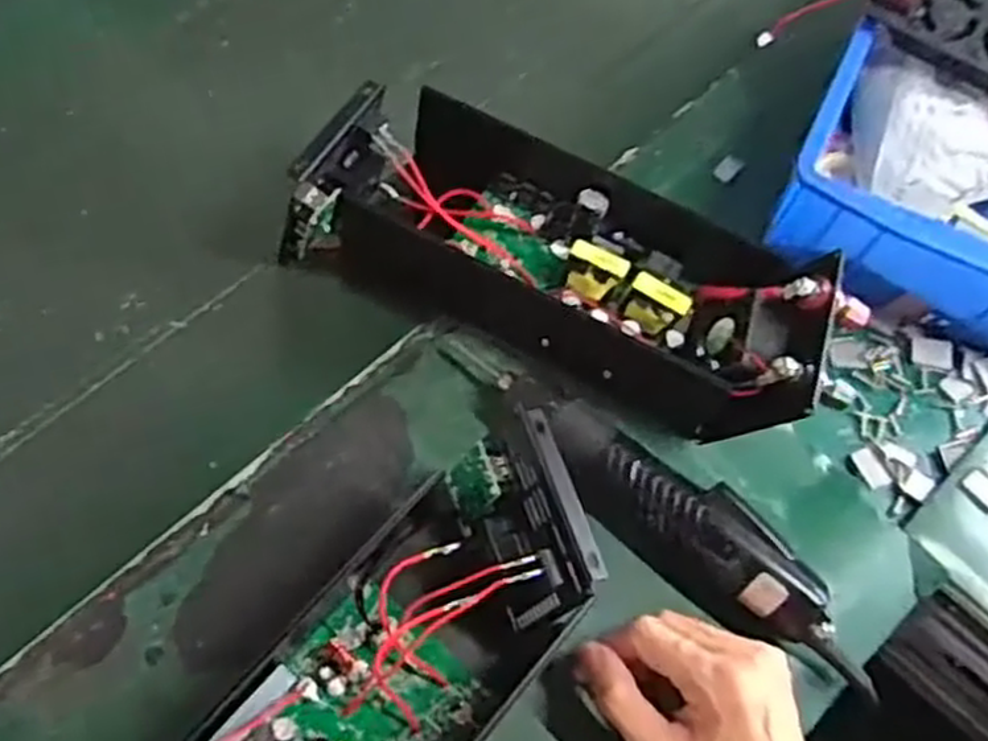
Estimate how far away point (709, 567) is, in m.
0.471
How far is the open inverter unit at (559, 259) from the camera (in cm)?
54.6
